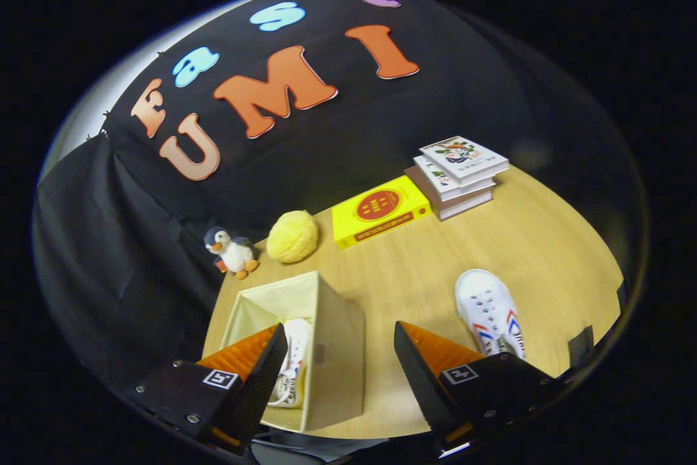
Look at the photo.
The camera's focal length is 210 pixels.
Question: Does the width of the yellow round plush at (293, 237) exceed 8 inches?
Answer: no

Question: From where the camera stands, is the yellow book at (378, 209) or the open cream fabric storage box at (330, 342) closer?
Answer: The open cream fabric storage box, it seems.

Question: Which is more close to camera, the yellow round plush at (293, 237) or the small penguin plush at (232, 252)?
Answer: The yellow round plush.

